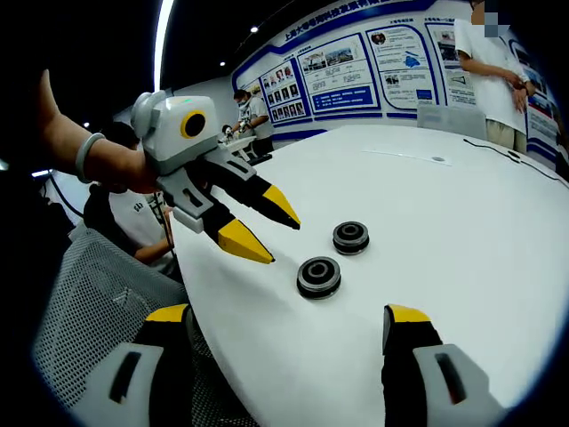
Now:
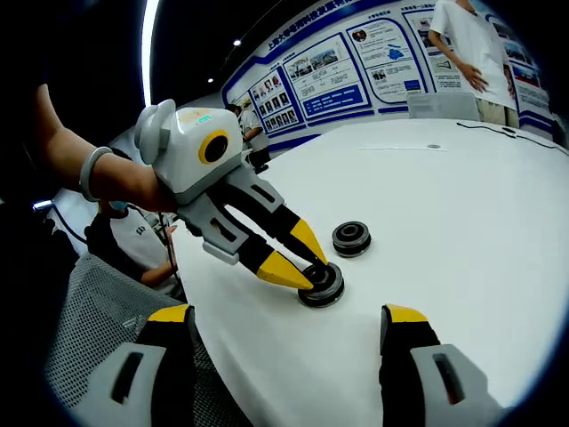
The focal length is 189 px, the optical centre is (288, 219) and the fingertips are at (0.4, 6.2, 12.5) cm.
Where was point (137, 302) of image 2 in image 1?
[134, 280]
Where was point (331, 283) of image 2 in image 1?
[329, 277]
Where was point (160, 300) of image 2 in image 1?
[156, 279]
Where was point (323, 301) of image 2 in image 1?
[320, 293]
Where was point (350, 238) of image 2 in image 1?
[350, 237]
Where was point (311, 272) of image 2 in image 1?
[311, 265]
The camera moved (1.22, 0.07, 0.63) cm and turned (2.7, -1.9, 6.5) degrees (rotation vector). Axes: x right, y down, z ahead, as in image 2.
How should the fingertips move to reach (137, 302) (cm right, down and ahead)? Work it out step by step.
In image 1: (134, 280)
Lens distortion: too large to triangulate
Estimated depth ≈ 15.6 cm
Right of the camera ≈ -18.2 cm
Down from the camera ≈ 10.0 cm
Offset = (right, down, depth) − fingertips = (-18.2, 10.0, 15.6) − (0.4, 6.2, 12.5) = (-18.6, 3.8, 3.1) cm
Between the fingers? no
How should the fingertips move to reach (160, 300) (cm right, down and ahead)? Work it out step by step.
In image 1: (156, 279)
Lens distortion: too large to triangulate
Estimated depth ≈ 19.3 cm
Right of the camera ≈ -17.1 cm
Down from the camera ≈ 10.7 cm
Offset = (right, down, depth) − fingertips = (-17.1, 10.7, 19.3) − (0.4, 6.2, 12.5) = (-17.5, 4.5, 6.8) cm
Between the fingers? no
